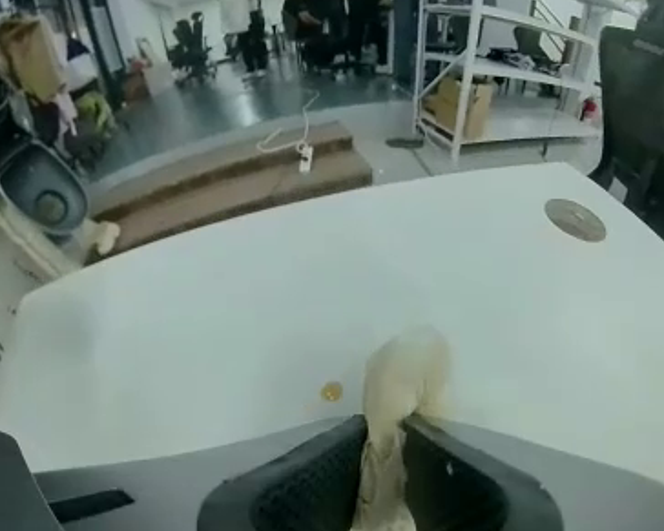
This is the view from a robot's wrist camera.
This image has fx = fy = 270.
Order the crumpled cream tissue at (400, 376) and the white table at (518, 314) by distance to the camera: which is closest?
The crumpled cream tissue
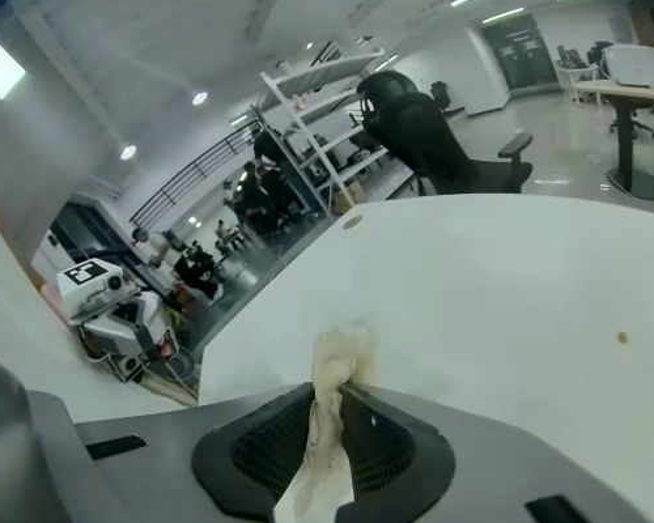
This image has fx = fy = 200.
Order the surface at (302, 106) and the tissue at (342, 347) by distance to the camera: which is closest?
The tissue at (342, 347)
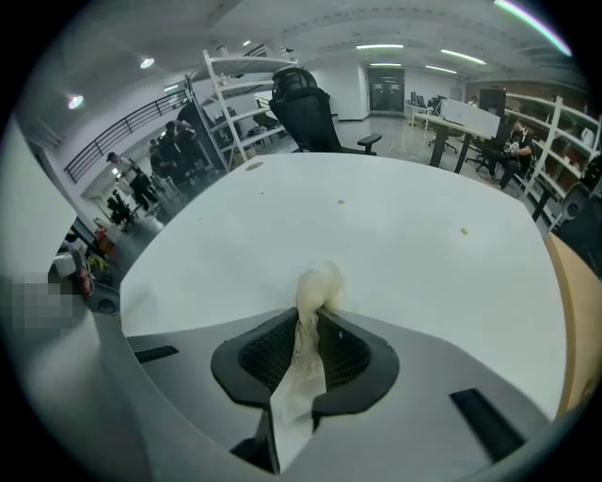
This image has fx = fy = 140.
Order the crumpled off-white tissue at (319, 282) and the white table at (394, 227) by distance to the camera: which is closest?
The crumpled off-white tissue
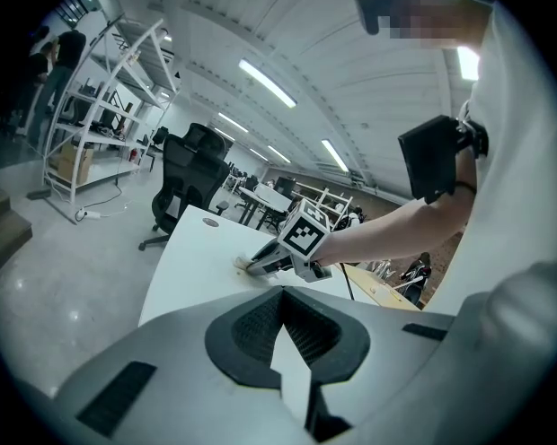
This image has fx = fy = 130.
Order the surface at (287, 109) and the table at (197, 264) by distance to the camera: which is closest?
The table at (197, 264)
